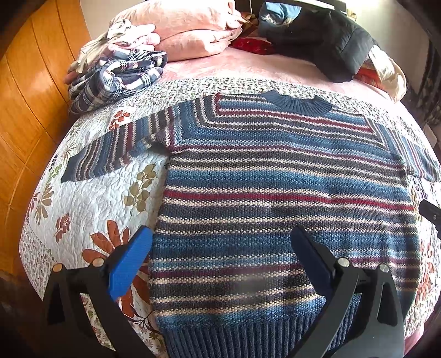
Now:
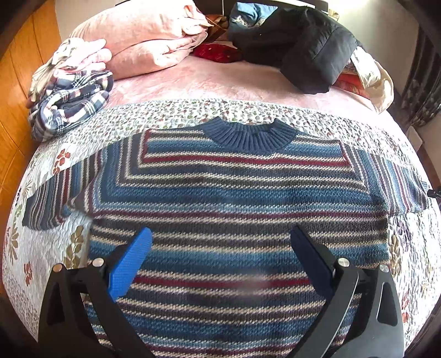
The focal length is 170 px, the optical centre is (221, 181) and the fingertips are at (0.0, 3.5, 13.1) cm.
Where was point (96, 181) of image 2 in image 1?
[176, 124]
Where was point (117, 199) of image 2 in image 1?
[199, 137]
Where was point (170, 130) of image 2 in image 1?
[237, 94]
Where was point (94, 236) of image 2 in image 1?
[175, 166]
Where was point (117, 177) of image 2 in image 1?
[198, 121]
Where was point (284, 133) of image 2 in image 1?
[323, 105]
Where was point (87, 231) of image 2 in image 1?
[161, 167]
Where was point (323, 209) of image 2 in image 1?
[358, 155]
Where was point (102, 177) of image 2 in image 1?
[180, 122]
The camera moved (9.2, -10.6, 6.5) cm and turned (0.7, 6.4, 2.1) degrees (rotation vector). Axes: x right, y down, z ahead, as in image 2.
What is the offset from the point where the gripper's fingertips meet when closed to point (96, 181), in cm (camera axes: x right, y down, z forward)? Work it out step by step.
Match in image 1: (176, 124)
Lens distortion: too large to triangulate
Depth ≈ 24.2 cm
Right of the camera ≈ -22.1 cm
Down from the camera ≈ 0.0 cm
Offset = (right, down, depth) - fingertips = (-22.1, 0.0, 24.2) - (0.0, 3.5, 13.1) = (-22.1, -3.5, 11.1) cm
Between the fingers? no
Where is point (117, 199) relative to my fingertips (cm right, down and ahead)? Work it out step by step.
Match in image 1: (199, 137)
Lens distortion: too large to triangulate
Depth ≈ 23.8 cm
Right of the camera ≈ -17.0 cm
Down from the camera ≈ 3.0 cm
Offset = (right, down, depth) - fingertips = (-17.0, 3.0, 23.8) - (0.0, 3.5, 13.1) = (-17.0, -0.5, 10.7) cm
Between the fingers? no
